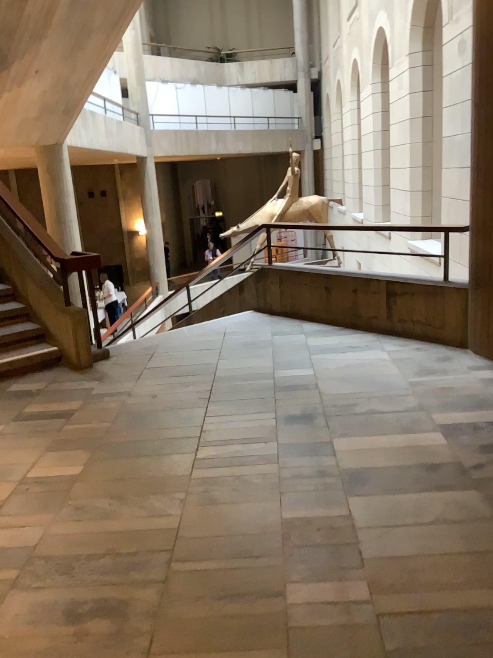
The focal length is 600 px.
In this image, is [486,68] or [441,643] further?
[486,68]

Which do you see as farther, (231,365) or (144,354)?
(144,354)

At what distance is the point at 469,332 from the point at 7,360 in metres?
3.53

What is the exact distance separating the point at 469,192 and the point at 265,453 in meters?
2.43

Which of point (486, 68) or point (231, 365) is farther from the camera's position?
point (231, 365)

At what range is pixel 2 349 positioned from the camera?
182 inches

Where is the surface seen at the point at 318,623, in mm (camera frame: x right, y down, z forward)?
(238, 973, 1989)

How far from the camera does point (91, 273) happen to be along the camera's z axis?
4.97 meters

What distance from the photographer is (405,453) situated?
3071 mm

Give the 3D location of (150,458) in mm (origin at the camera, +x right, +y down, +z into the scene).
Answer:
(-513, 691, 3196)

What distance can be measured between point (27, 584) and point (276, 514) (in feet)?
3.39

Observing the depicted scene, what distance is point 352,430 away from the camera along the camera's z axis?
337 cm

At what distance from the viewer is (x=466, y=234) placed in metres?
4.38

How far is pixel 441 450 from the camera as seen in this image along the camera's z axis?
120 inches

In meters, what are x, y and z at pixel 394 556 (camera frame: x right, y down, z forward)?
(0.56, 0.87, 2.29)

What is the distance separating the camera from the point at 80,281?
4869 mm

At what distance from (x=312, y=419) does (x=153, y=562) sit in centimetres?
147

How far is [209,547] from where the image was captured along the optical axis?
2415mm

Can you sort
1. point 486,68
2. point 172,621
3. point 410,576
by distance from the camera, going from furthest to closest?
1. point 486,68
2. point 410,576
3. point 172,621

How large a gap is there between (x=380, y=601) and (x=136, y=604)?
85 cm

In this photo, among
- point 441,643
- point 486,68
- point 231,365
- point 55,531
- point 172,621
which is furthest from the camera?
point 231,365

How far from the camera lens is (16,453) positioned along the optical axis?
334 centimetres

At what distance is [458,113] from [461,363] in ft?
6.32
